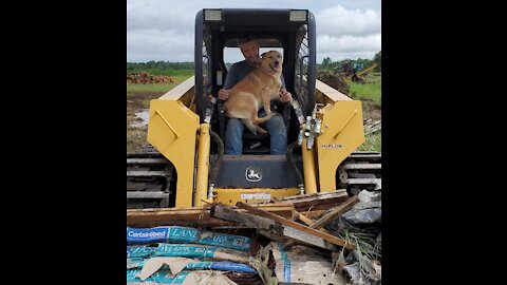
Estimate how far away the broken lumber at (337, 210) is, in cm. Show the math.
Opposite edges: (311, 227), (358, 197)
Real span ≈ 38.2 cm
Span in the image = √((358 - 311)² + (227 - 197)²) = 56 px
Focal length ≈ 550 px
Depth = focal length · real span / span in the image = 550 · 38.2 / 56 = 375.2 cm
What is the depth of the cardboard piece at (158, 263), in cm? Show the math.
Opposite edges: (141, 269), (193, 260)
Real span ≈ 33.2 cm
Span in the image = √((193 - 141)² + (269 - 260)²) = 53 px
Depth = focal length · real span / span in the image = 550 · 33.2 / 53 = 344.5 cm
